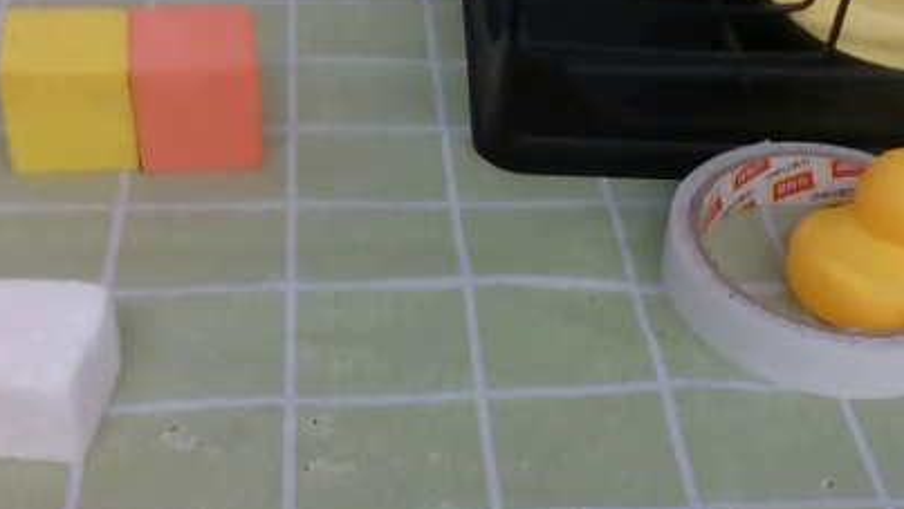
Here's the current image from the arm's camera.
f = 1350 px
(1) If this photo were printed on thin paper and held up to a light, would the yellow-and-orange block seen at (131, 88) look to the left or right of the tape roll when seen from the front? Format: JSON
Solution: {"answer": "left"}
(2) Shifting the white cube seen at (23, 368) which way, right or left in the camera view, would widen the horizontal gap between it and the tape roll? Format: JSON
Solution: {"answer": "left"}
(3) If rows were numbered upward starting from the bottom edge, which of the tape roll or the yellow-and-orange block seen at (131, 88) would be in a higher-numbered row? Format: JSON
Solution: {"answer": "the yellow-and-orange block"}
